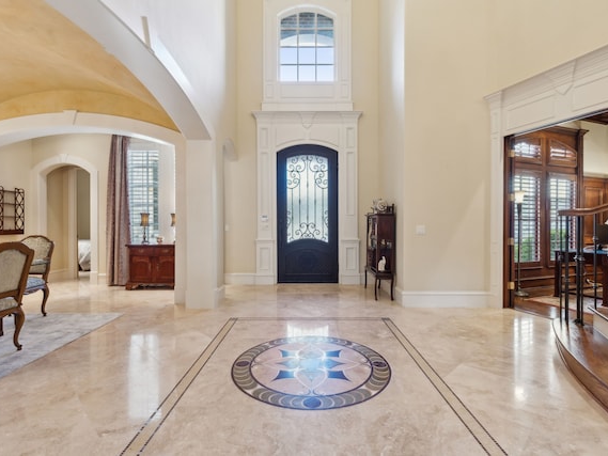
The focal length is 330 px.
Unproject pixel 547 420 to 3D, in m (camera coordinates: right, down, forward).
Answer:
(1.48, 1.17, 2.03)

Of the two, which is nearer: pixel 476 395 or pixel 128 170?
pixel 476 395

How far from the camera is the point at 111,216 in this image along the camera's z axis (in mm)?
6390

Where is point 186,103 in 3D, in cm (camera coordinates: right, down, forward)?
(-134, -142, 376)

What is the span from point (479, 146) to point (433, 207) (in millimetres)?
1077

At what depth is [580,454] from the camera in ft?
5.66

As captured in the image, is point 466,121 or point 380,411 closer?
point 380,411

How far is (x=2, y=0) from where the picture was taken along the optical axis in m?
2.57

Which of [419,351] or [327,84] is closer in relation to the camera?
[419,351]

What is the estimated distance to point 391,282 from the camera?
5316 mm

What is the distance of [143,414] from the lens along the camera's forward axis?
207cm

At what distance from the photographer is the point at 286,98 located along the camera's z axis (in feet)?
21.4

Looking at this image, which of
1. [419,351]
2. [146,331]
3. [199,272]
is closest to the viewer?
[419,351]

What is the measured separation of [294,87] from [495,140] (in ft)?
12.3

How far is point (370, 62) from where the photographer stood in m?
6.51

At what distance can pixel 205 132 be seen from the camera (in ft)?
14.5

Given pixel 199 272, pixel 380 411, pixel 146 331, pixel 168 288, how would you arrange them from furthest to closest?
pixel 168 288, pixel 199 272, pixel 146 331, pixel 380 411

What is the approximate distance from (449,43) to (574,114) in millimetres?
1923

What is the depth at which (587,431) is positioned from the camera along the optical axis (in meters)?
1.91

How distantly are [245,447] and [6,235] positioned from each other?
22.7 ft

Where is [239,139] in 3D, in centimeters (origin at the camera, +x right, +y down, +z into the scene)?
(-127, -175, 652)

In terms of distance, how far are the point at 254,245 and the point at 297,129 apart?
242cm

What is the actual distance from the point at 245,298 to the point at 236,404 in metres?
3.14
